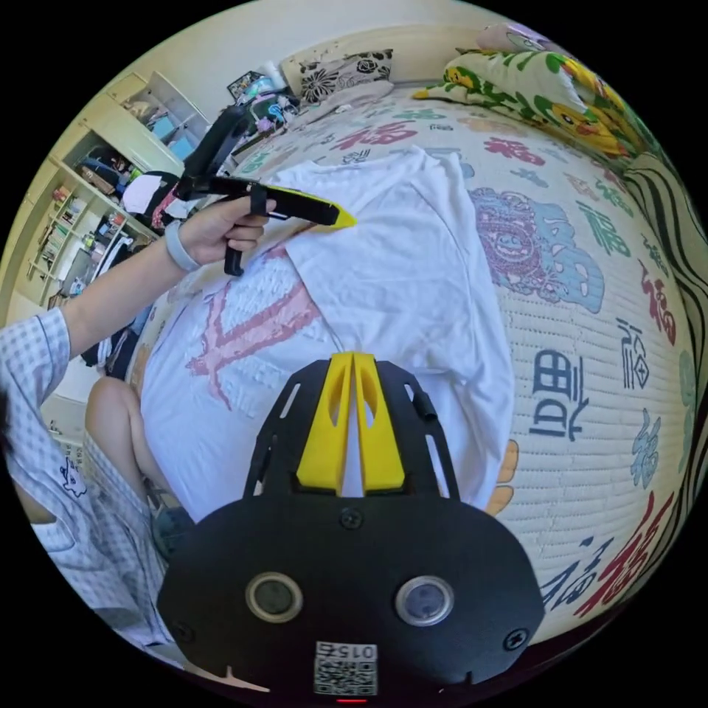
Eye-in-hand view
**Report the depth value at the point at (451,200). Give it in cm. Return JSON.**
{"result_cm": 17.1}

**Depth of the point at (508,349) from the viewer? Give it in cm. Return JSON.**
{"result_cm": 12.3}

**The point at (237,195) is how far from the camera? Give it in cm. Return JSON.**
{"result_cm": 16.2}

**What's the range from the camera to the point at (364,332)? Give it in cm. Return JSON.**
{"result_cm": 16.3}

